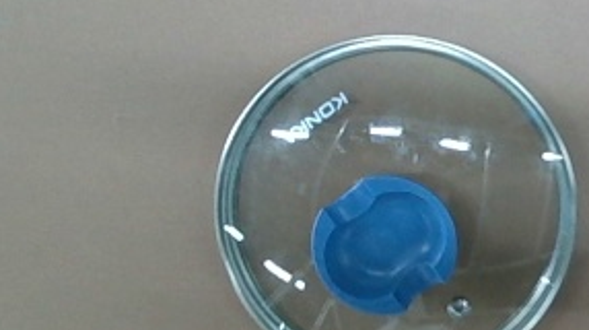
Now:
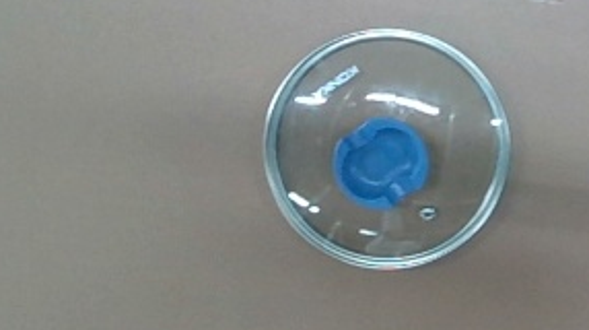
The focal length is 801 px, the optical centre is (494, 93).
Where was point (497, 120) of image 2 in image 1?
[556, 162]
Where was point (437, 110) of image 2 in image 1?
[468, 149]
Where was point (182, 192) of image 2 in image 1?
[103, 281]
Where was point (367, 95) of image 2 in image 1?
[365, 130]
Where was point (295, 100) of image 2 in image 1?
[259, 141]
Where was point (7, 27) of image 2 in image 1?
out of view
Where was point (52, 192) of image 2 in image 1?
out of view
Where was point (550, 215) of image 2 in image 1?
out of view
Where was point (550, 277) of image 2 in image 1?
out of view
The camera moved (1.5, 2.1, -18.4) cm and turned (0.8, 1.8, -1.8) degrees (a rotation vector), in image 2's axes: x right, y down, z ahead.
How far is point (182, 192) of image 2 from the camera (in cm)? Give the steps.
Same point in image 1: (103, 281)
Lens distortion: small
With the camera's turn undone = (103, 281) rotated by (-0.8, -1.8, 1.8) degrees = (64, 283)
Shift in x = 64 − 182 = -118 px
Pixels from centre = 64 − 494 = -430 px
Depth = (focal length × move right − pixels from centre × move ahead) ÷ shift = (801 × 1.5 − (-430) × (-18.4)) ÷ (-118) = (1201.5 − 7912) ÷ (-118) = -6710.5 ÷ (-118) = 56.9 cm
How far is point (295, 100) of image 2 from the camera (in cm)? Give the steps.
Same point in image 1: (259, 141)
Lens distortion: small
With the camera's turn undone = (259, 141) rotated by (-0.8, -1.8, 1.8) degrees = (230, 145)
Shift in x = 230 − 295 = -65 px
Pixels from centre = 230 − 494 = -264 px
Depth = (focal length × move right − pixels from centre × move ahead) ÷ shift = (801 × 1.5 − (-264) × (-18.4)) ÷ (-65) = (1201.5 − 4857.6) ÷ (-65) = -3656.1 ÷ (-65) = 56.2 cm
